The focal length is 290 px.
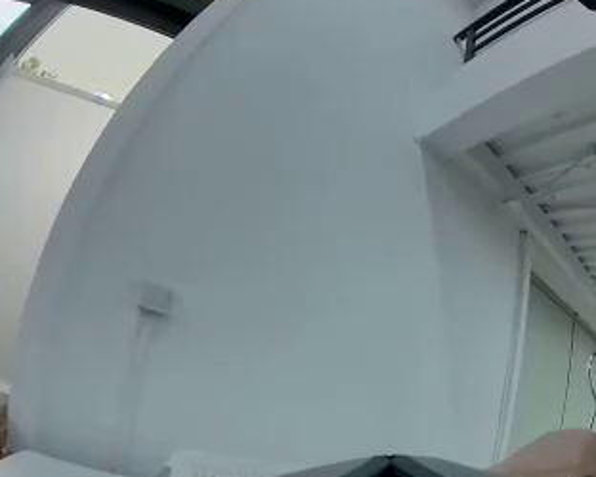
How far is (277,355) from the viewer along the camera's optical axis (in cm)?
96.1

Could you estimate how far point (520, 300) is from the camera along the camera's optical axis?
1.60 meters

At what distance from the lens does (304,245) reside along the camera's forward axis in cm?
110.9

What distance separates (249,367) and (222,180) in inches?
25.15

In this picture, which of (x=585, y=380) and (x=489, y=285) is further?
(x=585, y=380)

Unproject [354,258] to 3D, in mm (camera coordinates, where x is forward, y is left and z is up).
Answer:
(1167, -223, -77)

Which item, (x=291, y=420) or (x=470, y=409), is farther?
(x=470, y=409)

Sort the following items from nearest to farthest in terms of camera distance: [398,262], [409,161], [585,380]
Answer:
[398,262] → [409,161] → [585,380]

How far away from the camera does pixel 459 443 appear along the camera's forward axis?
43.75 inches

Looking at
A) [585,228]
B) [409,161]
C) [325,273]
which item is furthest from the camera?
[585,228]

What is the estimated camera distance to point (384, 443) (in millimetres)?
982

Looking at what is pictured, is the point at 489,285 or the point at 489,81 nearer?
the point at 489,81

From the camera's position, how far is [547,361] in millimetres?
1972

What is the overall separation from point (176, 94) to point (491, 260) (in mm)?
1829

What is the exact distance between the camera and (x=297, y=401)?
36.66 inches

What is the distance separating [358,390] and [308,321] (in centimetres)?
35.1

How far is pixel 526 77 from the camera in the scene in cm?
95.6

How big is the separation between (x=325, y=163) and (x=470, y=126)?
0.77 meters

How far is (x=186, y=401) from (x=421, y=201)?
1330 millimetres

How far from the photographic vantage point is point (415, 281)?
4.130 feet

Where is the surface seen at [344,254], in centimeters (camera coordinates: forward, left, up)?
(115.6, -18.2, -6.1)

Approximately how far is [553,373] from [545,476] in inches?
130.97

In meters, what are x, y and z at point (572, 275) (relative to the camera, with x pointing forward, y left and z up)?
(1.970, -2.593, -0.200)
